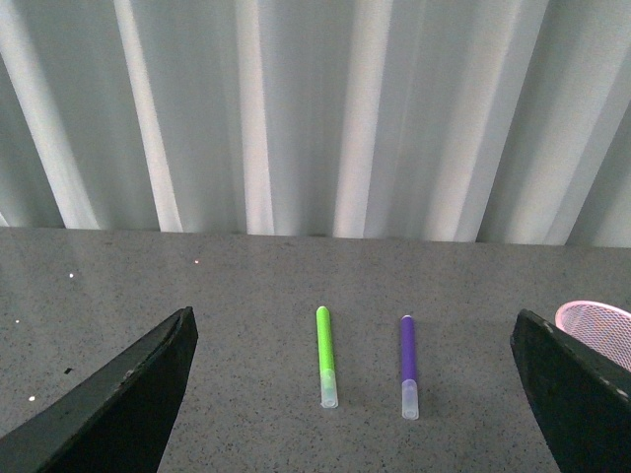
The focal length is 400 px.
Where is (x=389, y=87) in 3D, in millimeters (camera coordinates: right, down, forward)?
(103, -213, 538)

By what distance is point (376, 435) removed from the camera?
362 millimetres

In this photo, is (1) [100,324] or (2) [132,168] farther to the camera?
(2) [132,168]

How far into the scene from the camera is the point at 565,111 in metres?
0.558

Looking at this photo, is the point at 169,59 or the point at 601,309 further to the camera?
the point at 169,59

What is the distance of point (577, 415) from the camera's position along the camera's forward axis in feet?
0.254

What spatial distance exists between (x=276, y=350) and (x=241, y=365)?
0.043 metres

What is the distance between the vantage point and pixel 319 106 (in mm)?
579

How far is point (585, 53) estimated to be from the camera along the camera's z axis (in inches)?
20.41

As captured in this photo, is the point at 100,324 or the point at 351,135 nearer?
the point at 100,324

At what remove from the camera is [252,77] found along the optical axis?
51.5cm

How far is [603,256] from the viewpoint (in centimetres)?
65.6

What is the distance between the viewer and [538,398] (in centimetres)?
8.9

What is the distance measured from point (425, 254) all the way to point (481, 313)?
0.145m

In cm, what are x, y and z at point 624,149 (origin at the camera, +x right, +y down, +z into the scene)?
(48.5, -14.6, 61.1)

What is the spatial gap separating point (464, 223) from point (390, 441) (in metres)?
0.406

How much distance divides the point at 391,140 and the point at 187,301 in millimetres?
370
